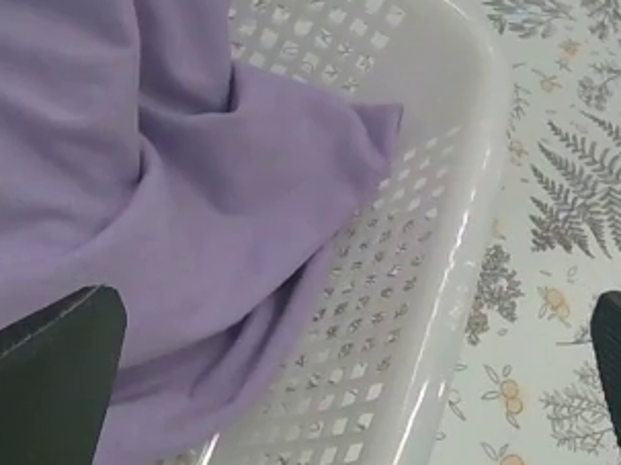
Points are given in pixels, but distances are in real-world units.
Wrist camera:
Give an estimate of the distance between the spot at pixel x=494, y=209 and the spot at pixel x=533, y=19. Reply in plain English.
Looks like 25.3 cm.
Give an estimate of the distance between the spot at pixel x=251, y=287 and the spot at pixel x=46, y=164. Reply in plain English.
Looks like 8.9 cm.
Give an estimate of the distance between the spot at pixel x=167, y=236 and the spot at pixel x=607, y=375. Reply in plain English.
Looks like 18.5 cm.
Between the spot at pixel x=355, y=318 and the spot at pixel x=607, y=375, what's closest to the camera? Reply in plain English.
It's the spot at pixel x=607, y=375.
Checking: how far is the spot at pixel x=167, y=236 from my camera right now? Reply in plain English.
Depth: 29.1 cm.
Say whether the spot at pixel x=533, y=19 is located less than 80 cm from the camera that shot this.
yep
